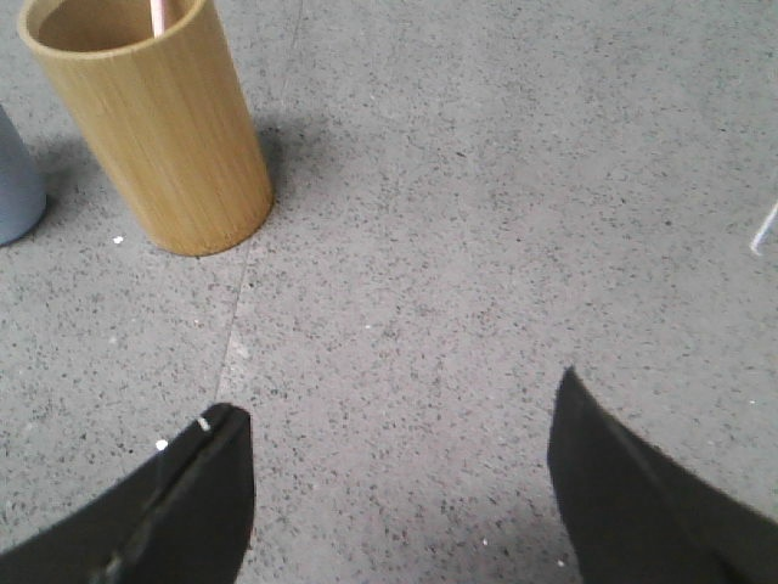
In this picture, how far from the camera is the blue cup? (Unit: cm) 34.6
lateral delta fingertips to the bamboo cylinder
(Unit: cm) left by 10.3
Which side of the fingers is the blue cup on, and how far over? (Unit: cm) left by 21.3
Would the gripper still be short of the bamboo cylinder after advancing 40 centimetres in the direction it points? nope
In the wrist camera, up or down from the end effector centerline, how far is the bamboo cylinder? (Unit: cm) up by 5.0
